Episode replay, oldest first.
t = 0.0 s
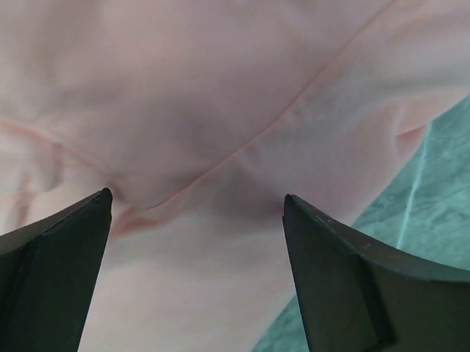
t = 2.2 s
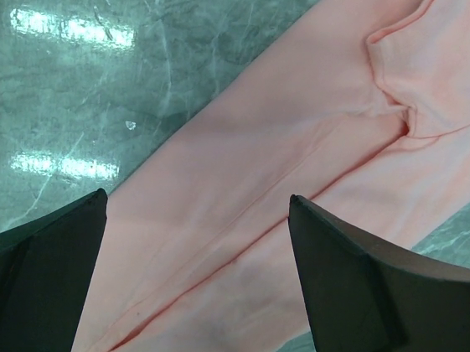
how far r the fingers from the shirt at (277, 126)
Roughly 12.8 centimetres.
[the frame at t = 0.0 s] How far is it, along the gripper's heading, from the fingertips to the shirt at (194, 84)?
About 3.9 centimetres, forward only.
